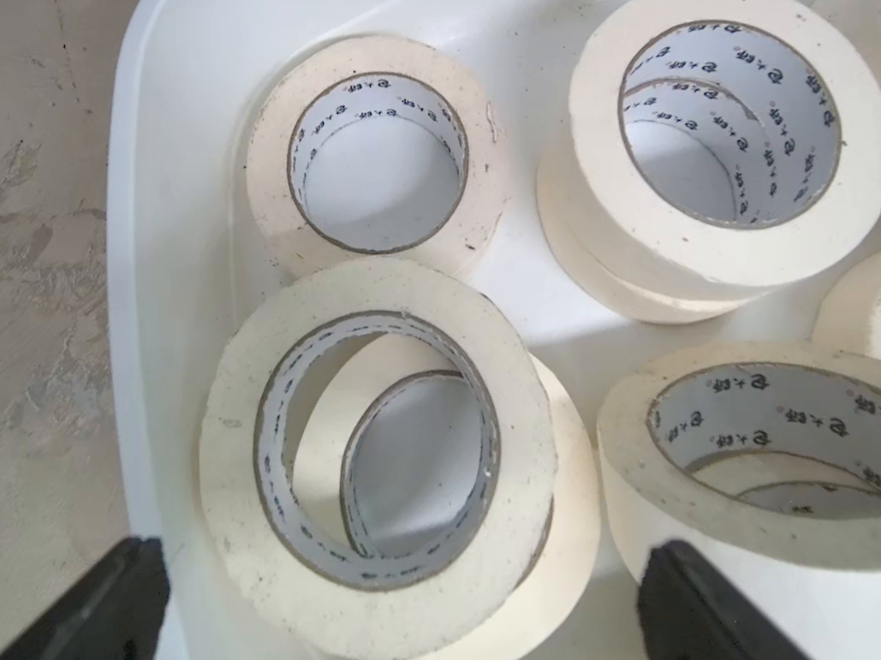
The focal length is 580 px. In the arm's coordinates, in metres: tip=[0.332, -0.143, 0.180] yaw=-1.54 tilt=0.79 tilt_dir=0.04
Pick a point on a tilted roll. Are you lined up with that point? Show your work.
Tilted roll: at (377, 456)
Going straight down, the gripper lands at: (422, 497)
Gap right in the image ≈ -0.020 m
Gap up in the image ≈ 0.016 m
Image right, in the arm's axes = (cos(yaw), sin(yaw)) = (cos(-1.54), sin(-1.54)) = (0.031, -1.000)
Image up, in the arm's axes = (-sin(yaw), cos(yaw)) = (1.000, 0.031)
Move = gap right × image right + gap up × image up = -0.020 × (0.031, -1.000) + 0.016 × (1.000, 0.031) = (0.015, 0.020) m
New position = tip + move = (0.332, -0.143) + (0.015, 0.020) = (0.347, -0.123) m
Distance to move = √(0.015² + 0.020²) = 0.025 m
Lined up (within 0.02 m)? 0.025 ≥ 0.02, so no
